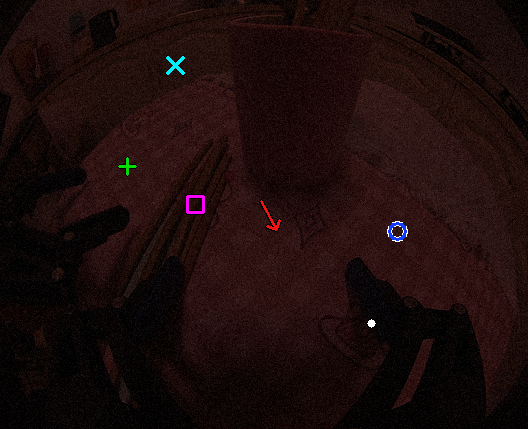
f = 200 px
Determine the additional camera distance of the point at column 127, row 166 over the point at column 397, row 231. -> 1.5in
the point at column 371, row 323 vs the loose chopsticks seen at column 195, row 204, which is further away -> the loose chopsticks seen at column 195, row 204
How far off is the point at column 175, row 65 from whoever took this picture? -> 29.3in
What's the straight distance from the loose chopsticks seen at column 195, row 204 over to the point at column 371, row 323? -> 5.1in
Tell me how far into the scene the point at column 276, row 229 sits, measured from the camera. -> 5.2in
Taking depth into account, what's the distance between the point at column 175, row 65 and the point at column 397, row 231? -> 41.9in
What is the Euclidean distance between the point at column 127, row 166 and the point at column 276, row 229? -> 6.2in
